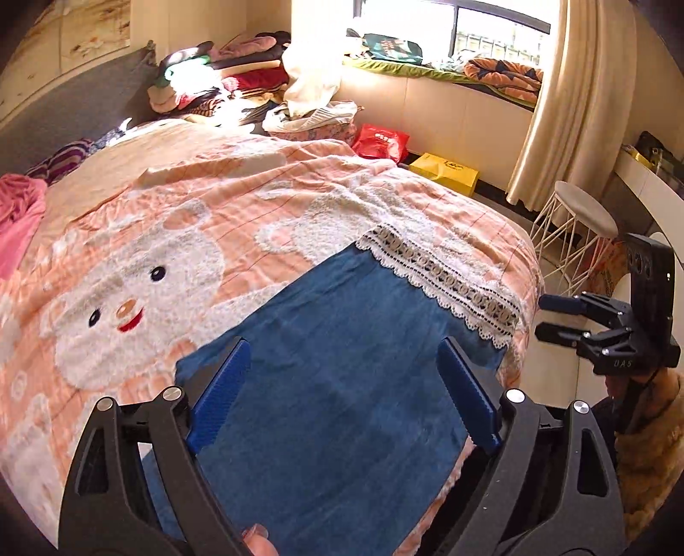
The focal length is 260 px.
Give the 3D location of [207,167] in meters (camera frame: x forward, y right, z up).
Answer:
(0.478, -0.285, 0.225)

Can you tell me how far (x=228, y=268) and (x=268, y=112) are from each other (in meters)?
1.54

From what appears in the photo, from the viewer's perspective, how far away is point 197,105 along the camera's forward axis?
1.13m

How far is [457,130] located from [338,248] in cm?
144.5

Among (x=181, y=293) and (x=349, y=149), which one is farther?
(x=349, y=149)

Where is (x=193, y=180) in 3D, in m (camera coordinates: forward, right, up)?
(0.468, -0.312, 0.194)

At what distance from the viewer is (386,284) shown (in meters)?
0.27

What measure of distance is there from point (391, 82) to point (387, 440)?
1.79 meters

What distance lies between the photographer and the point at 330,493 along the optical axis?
0.14 metres

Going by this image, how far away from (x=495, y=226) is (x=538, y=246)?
40.09 inches

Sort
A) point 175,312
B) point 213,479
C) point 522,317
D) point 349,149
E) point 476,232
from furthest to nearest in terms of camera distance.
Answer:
point 349,149
point 476,232
point 522,317
point 175,312
point 213,479

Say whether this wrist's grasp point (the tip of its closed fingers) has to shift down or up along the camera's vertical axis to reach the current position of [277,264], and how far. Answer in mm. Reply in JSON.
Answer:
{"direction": "up", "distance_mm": 44}

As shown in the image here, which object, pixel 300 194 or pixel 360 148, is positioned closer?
pixel 300 194

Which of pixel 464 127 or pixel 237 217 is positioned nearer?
pixel 237 217

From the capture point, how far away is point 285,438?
165 millimetres

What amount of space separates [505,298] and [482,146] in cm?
141.5

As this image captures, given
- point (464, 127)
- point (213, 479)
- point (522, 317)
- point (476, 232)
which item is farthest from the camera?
point (464, 127)

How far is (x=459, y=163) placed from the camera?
1400mm

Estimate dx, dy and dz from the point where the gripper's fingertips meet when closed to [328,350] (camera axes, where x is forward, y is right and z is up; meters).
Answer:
(0.083, -0.011, -0.030)

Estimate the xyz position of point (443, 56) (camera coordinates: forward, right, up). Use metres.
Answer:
(1.280, 0.717, 1.522)

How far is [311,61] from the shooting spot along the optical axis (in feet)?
4.25

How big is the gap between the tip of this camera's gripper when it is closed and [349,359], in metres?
0.09

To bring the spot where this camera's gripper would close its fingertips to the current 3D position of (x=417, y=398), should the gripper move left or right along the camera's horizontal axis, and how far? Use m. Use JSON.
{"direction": "right", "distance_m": 0.064}

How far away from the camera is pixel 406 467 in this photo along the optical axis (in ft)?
0.52

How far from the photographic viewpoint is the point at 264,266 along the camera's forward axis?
0.30 meters

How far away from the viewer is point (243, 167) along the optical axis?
47.1cm

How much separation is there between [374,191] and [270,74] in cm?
160.4
